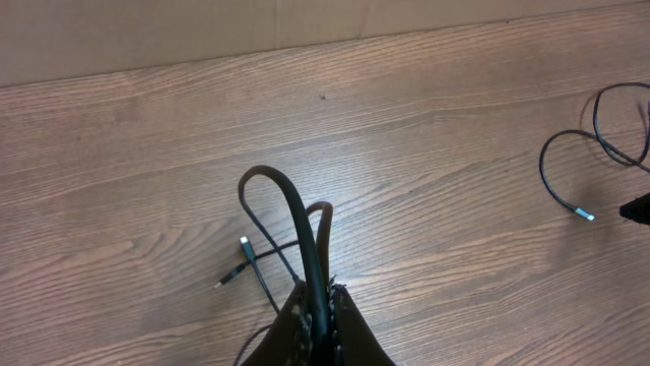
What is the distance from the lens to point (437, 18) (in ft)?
1.88

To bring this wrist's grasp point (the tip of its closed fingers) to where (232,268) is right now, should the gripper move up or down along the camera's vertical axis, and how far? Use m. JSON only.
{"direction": "down", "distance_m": 0.083}

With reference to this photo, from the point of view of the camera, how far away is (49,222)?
1.417 ft

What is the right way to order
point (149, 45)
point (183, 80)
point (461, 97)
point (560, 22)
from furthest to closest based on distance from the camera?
point (560, 22) → point (461, 97) → point (183, 80) → point (149, 45)

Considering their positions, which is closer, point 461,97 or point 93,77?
point 93,77

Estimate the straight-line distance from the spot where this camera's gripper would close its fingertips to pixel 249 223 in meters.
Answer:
0.39

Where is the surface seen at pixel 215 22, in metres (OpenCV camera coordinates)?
(-0.153, -0.222, 0.454)

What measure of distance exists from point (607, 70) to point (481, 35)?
0.866 feet

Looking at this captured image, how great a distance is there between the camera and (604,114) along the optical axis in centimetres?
60.7

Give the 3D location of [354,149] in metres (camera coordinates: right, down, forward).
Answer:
(0.045, -0.053, 0.519)

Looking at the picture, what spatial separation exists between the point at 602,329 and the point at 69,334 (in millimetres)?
756

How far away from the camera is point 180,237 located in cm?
45.1

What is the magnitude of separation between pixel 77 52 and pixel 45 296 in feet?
1.05

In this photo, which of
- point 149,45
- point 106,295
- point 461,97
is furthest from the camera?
point 461,97

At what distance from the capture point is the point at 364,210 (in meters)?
0.50

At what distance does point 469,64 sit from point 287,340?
0.64m

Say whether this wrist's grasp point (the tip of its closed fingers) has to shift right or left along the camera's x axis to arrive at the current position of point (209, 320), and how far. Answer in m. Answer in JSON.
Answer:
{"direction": "left", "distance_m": 0.152}

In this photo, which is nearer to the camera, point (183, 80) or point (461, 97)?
point (183, 80)

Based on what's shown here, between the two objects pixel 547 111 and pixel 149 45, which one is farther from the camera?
pixel 547 111

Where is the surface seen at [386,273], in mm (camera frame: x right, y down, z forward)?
(88, 131, 480)

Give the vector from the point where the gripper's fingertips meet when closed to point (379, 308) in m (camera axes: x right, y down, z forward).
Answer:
(0.076, 0.143, 0.371)

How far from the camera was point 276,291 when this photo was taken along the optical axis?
452mm

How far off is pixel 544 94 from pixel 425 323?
1.525 feet

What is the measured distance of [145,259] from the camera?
0.44 m

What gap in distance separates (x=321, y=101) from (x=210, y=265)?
0.30 m

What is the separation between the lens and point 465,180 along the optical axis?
1.750ft

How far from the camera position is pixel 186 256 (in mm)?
446
